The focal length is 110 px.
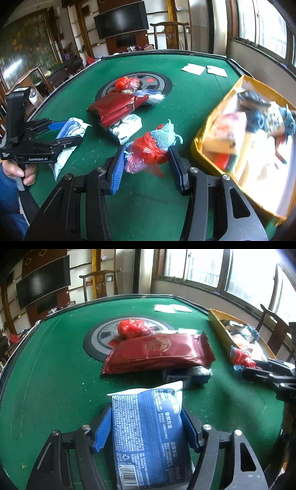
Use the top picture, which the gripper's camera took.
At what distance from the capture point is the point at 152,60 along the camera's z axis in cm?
49.4

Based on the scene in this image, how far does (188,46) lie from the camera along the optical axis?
1.729 metres

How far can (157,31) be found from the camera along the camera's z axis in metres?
1.752

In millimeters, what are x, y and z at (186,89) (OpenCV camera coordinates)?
(104, -81, 274)

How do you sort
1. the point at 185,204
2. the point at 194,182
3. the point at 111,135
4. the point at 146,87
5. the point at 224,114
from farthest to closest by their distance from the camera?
the point at 146,87
the point at 111,135
the point at 224,114
the point at 185,204
the point at 194,182

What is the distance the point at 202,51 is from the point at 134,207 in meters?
2.402

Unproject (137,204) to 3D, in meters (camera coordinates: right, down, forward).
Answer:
(-0.011, 0.106, 0.118)

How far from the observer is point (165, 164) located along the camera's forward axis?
0.503ft

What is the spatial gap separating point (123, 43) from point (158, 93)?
2583 millimetres

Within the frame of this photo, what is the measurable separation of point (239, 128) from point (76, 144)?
258mm

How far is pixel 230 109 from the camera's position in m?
0.190

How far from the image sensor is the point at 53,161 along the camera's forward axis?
131mm

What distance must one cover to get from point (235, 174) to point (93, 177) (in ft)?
0.470

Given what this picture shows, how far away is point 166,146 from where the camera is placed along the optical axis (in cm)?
10.8

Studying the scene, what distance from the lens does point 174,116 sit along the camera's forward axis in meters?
0.215

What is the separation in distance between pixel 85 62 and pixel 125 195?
3.433 metres

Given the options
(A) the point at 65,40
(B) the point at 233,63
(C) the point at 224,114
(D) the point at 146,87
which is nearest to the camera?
(C) the point at 224,114

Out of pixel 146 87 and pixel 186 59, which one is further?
pixel 186 59

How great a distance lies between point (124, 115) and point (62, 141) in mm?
115

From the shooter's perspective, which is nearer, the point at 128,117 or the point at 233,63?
the point at 128,117

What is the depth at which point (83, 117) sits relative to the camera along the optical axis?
0.260 m

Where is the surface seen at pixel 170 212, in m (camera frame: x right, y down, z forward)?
(0.030, 0.111, 0.105)

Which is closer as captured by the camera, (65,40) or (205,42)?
(205,42)
